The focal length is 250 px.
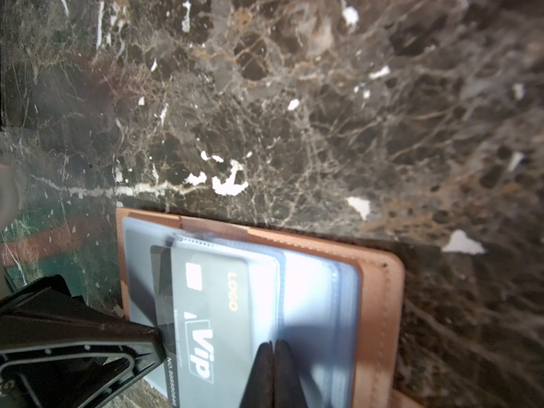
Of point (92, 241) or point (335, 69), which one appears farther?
point (92, 241)

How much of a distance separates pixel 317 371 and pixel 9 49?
41.6cm

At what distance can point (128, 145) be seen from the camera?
0.507ft

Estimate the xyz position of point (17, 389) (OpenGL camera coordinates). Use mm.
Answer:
(-121, -82, -114)

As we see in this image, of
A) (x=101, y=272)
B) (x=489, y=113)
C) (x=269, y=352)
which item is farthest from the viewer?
(x=101, y=272)

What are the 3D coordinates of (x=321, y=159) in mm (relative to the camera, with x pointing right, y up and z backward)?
(17, 14, -86)

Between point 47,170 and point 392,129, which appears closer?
point 392,129

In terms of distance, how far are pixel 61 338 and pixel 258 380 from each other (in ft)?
0.34

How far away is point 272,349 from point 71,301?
12.4cm

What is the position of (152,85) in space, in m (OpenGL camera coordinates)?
(-0.065, 0.060, -0.136)

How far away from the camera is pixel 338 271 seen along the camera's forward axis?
0.08 m

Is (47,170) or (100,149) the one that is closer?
(100,149)

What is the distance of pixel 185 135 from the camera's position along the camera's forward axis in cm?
12.4

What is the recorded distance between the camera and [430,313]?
0.07 meters

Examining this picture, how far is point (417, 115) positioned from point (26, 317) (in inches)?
7.49

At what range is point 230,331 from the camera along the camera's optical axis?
102 mm

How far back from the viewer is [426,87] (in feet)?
0.22

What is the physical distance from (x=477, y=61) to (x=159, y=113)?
134 mm

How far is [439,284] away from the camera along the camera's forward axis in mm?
69

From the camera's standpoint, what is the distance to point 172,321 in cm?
12.0

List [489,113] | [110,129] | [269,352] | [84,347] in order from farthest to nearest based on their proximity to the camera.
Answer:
1. [110,129]
2. [84,347]
3. [269,352]
4. [489,113]

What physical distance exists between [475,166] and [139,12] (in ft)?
0.56

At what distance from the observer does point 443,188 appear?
0.222ft
